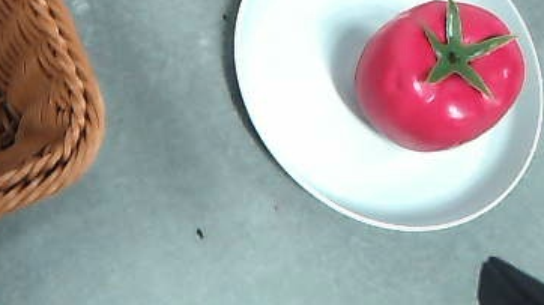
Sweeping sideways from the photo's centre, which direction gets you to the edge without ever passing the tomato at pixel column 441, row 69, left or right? left
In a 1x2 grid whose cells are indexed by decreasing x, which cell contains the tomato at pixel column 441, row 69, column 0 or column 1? column 0
